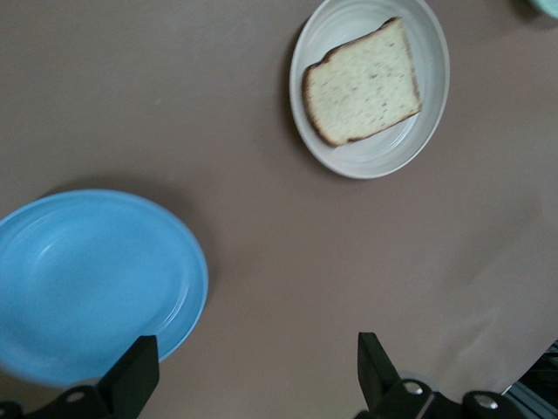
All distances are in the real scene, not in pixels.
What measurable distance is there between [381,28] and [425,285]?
14.06 inches

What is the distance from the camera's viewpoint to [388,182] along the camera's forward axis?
1.415 feet

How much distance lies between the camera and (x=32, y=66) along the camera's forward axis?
272 millimetres

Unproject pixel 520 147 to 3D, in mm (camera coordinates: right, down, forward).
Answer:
(357, -98, 501)

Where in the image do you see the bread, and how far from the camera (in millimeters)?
[361,83], 361 millimeters

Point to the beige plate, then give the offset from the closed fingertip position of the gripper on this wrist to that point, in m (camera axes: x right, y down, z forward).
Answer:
(384,162), offset (0.133, -0.122, 0.235)

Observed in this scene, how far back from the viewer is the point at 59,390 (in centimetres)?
35.0

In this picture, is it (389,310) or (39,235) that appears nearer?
(39,235)

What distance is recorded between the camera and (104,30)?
283mm

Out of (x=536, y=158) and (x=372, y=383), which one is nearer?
(x=372, y=383)

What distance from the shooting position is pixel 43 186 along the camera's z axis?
0.296 metres

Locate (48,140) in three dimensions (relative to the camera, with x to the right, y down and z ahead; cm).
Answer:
(-20.1, -6.3, 28.9)

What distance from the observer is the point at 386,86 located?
1.221 ft

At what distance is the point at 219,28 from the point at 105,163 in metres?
0.164

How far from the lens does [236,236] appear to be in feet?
1.233

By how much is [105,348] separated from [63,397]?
28.3cm

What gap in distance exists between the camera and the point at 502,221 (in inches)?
20.91

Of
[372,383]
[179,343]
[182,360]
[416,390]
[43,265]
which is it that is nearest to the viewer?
[416,390]

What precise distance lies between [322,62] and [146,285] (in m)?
0.291
